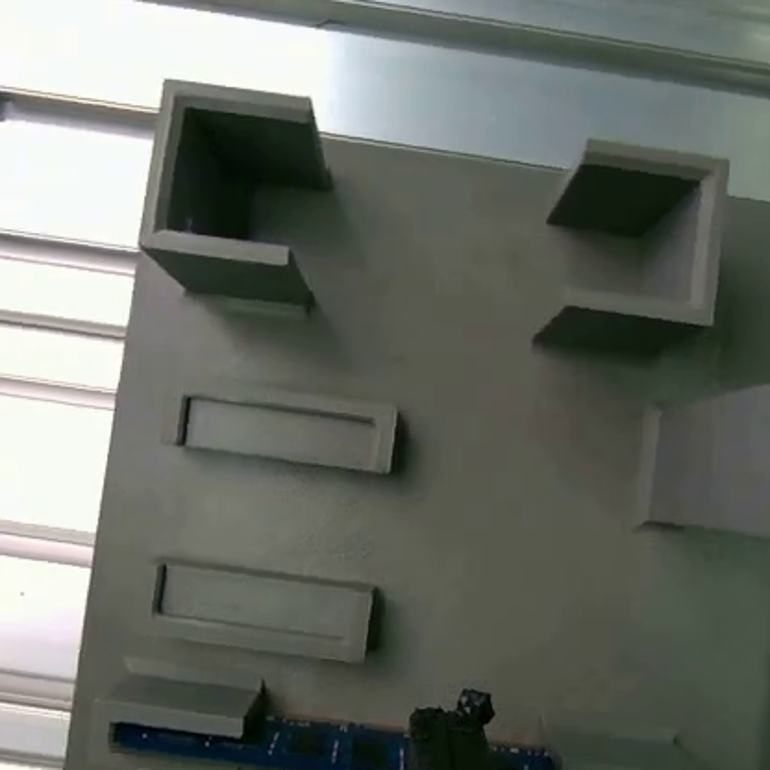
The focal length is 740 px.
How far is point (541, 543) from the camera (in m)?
0.19
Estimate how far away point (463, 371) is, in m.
0.20
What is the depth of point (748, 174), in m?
0.20
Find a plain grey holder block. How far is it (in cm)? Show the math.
Position in the image: (228, 145)
Endpoints: (222, 294), (253, 91)
Span in the image = √((253 - 222)² + (294 - 91)²) = 205 px
Actual span ≈ 4.8 cm
Depth = focal length · actual span / span in the image = 740 · 4.8 / 205 = 17.3 cm
